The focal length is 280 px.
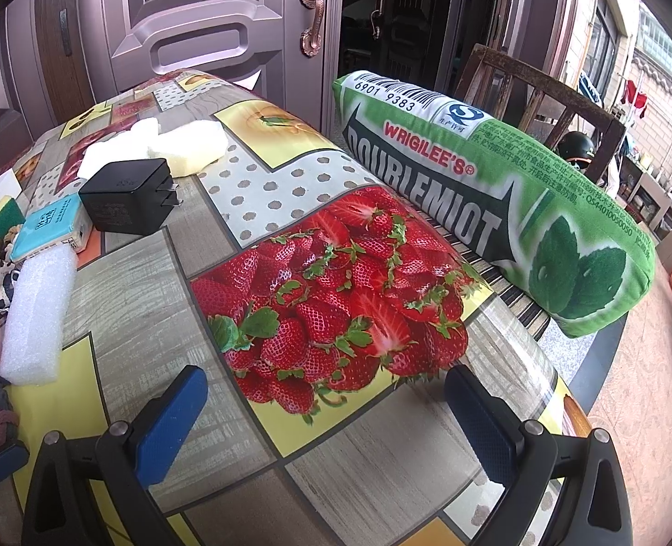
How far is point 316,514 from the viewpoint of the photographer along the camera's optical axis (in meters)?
0.076

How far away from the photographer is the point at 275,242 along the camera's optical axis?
0.512 ft

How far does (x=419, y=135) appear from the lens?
0.412 metres

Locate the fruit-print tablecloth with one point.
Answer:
(343,456)

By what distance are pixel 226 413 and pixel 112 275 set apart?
0.116m

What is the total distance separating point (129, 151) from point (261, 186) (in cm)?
13.5

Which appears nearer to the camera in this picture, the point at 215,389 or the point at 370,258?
the point at 215,389

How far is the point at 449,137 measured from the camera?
376 millimetres

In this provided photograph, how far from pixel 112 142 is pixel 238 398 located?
240mm

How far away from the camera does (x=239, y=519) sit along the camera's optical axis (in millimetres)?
72

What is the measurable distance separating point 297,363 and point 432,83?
171.0 cm

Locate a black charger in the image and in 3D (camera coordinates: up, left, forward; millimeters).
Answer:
[128, 196], at (48, 124, 132)

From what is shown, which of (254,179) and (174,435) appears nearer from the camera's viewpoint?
(174,435)

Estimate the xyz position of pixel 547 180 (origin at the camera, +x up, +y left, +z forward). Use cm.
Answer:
(12.4, -27.6, 27.8)

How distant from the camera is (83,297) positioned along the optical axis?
0.123 meters

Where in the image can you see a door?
[191, 24]

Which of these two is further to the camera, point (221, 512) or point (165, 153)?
point (165, 153)

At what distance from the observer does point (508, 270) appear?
367mm

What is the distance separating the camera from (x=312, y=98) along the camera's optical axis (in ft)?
2.939

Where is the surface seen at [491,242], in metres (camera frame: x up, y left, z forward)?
(0.046, -0.229, 0.370)
